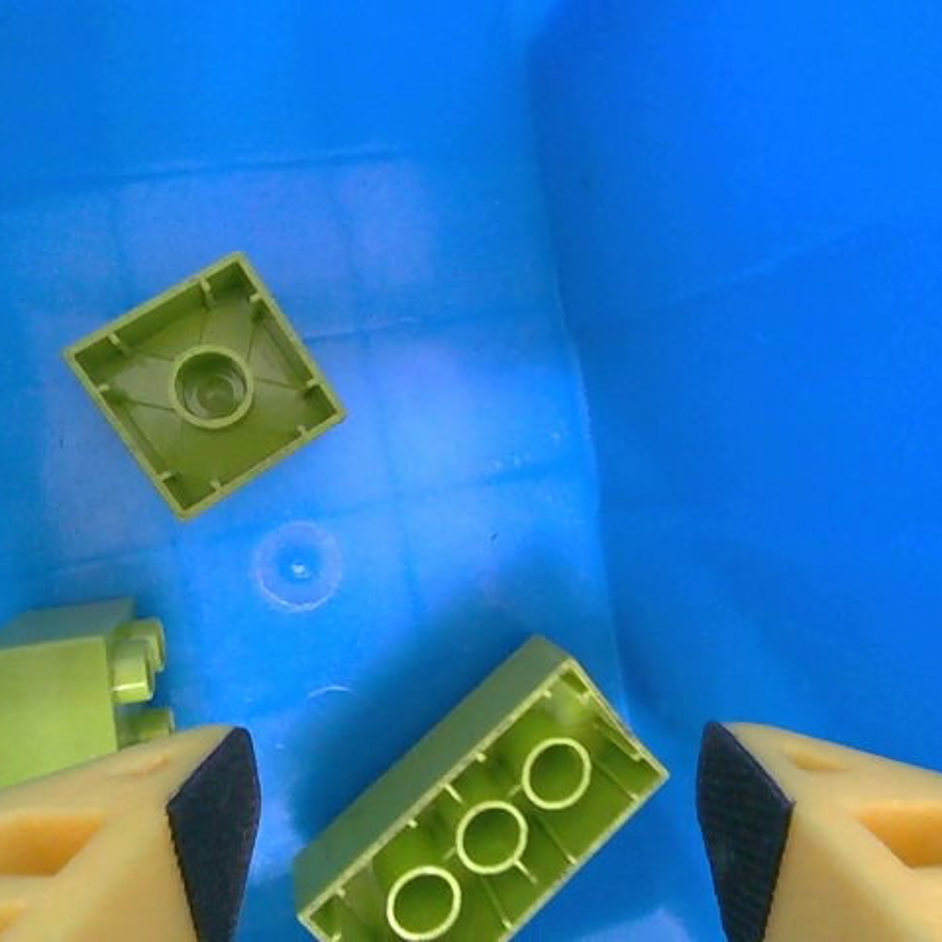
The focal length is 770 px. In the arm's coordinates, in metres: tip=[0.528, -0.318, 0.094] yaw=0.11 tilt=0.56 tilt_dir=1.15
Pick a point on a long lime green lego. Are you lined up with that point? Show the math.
Long lime green lego: at (483, 821)
Going straight down, the gripper lands at: (379, 657)
Error right in the image ≈ 0.015 m
Error up in the image ≈ -0.028 m
Image right, in the arm's axes = (cos(yaw), sin(yaw)) = (cos(0.11), sin(0.11)) = (0.994, 0.110)
Image up, in the arm's axes = (-sin(yaw), cos(yaw)) = (-0.110, 0.994)
Move = error right × image right + error up × image up = 0.015 × (0.994, 0.110) + (-0.028) × (-0.110, 0.994) = (0.018, -0.026) m
Target = tip + move = (0.528, -0.318) + (0.018, -0.026) = (0.546, -0.344) m
Length of the move = √(0.018² + (-0.026)²) = 0.032 m
Lined up (within 0.02 m)? 0.032 ≥ 0.02, so no
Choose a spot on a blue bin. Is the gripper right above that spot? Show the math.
Blue bin: at (837, 295)
Going straight down, the gripper lands at: (379, 657)
Error right in the image ≈ 0.043 m
Error up in the image ≈ 0.057 m
Image right, in the arm's axes = (cos(yaw), sin(yaw)) = (cos(0.11), sin(0.11)) = (0.994, 0.110)
Image up, in the arm's axes = (-sin(yaw), cos(yaw)) = (-0.110, 0.994)
Move = error right × image right + error up × image up = 0.043 × (0.994, 0.110) + 0.057 × (-0.110, 0.994) = (0.036, 0.061) m
Target = tip + move = (0.528, -0.318) + (0.036, 0.061) = (0.564, -0.257) m
Length of the move = √(0.036² + 0.061²) = 0.071 m
Lined up (within 0.02 m)? 0.071 ≥ 0.02, so no
